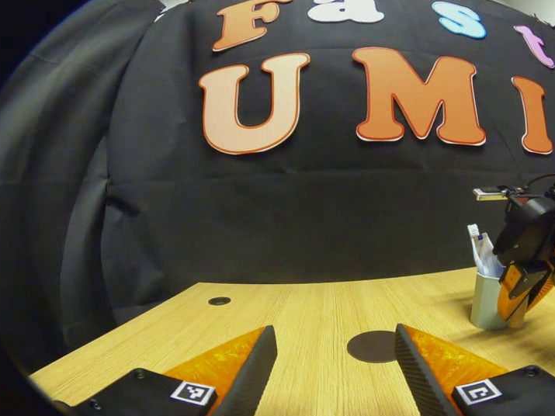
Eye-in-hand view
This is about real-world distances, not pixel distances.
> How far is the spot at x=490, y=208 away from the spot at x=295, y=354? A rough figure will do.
It's about 0.69 m.
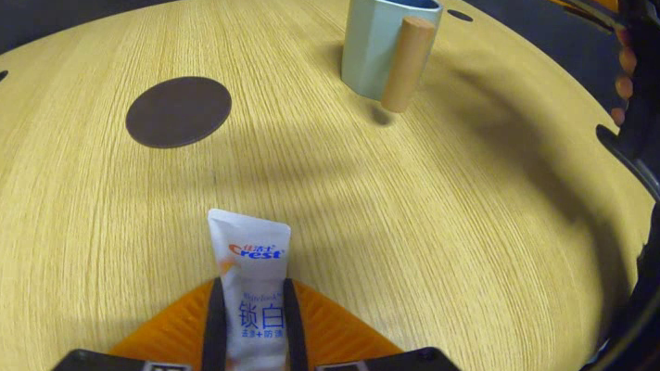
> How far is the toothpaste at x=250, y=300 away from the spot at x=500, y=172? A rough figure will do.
It's about 0.24 m.
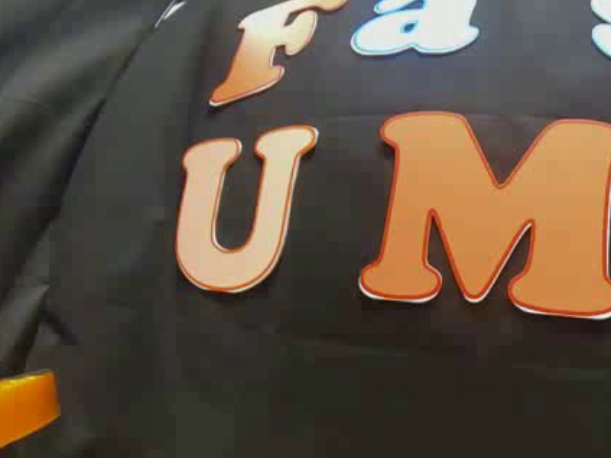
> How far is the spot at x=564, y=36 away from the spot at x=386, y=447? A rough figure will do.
It's about 0.78 m.
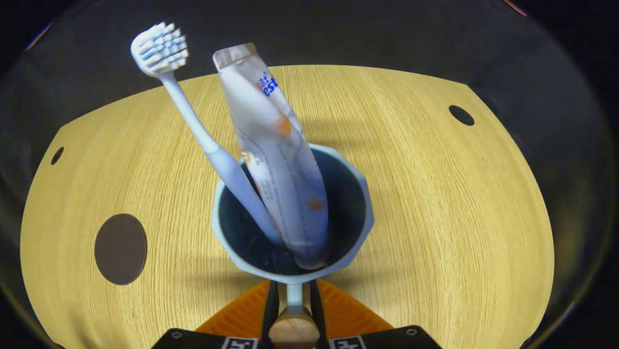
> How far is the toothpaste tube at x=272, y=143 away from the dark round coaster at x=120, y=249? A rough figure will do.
It's about 0.25 m.
